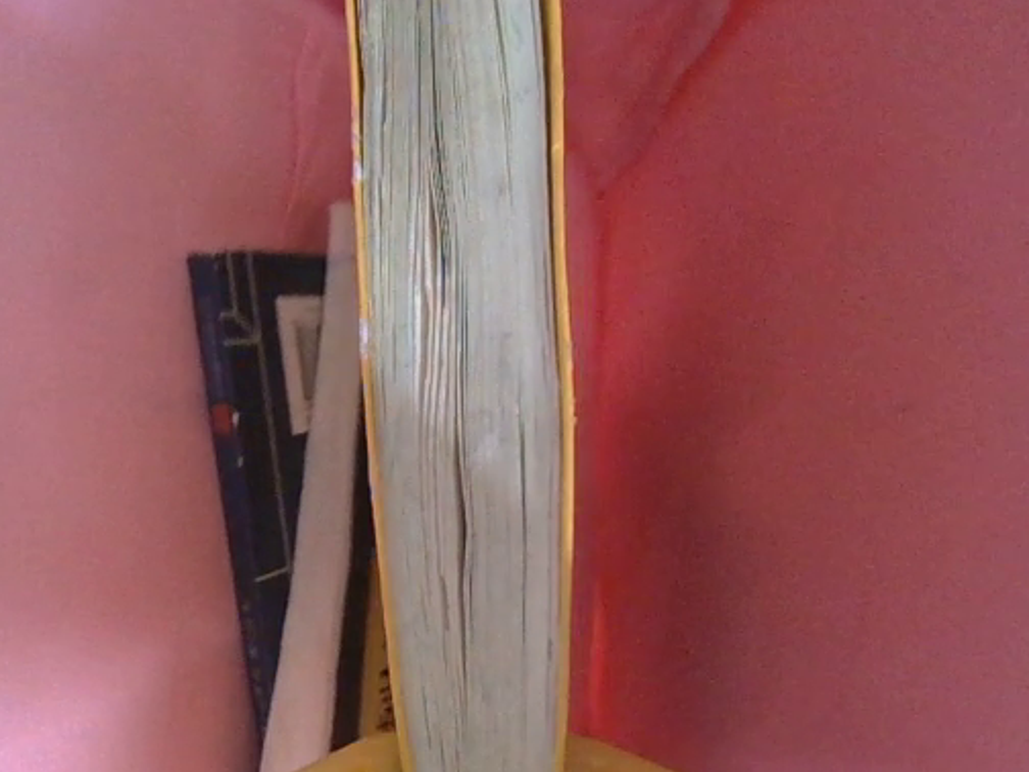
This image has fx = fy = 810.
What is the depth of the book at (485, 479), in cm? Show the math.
Physical span: about 1.7 cm
Edges: (372, 484), (572, 476)
Span in the image = sqrt((572 - 372)^2 + (484 - 476)^2) = 200 px
Depth = focal length * physical span / span in the image = 810 * 1.7 / 200 = 6.9 cm
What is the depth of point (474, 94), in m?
0.07
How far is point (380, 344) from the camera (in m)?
0.07
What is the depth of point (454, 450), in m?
0.07
